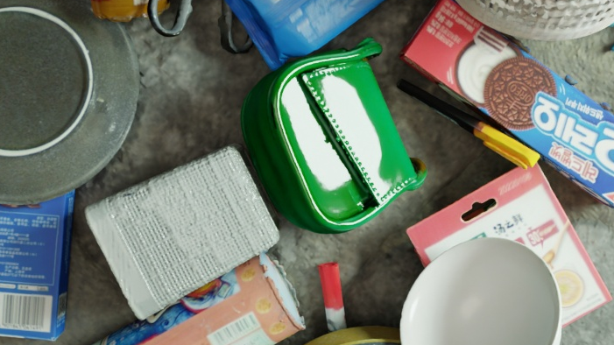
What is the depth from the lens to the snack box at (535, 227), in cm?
62.2
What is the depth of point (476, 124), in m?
0.599
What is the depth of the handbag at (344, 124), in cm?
59.5
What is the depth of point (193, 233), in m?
0.551
